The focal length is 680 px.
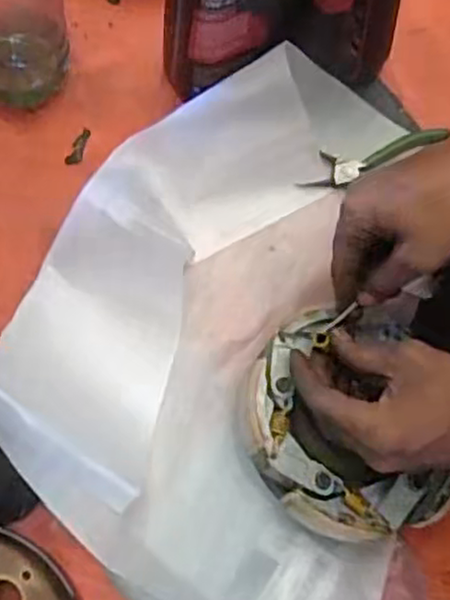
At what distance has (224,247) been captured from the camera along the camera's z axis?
1.716ft

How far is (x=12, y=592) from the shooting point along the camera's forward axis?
0.392m

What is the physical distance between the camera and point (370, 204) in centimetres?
41.3

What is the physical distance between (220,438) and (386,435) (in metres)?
0.117

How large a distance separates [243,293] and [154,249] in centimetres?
7.3

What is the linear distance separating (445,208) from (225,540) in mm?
241

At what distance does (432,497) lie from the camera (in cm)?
44.3

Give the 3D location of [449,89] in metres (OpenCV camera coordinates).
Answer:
(0.201, -0.194, 0.622)

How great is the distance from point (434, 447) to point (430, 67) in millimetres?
367

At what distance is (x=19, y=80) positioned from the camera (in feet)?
1.704

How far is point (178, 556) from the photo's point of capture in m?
0.433

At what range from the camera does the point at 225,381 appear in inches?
18.87

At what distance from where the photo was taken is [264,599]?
16.89 inches

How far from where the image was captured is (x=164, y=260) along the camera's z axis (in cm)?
49.4

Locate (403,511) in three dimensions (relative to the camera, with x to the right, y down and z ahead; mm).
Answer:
(106, 125, 444)

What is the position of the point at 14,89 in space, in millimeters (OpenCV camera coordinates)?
(-171, -171, 522)
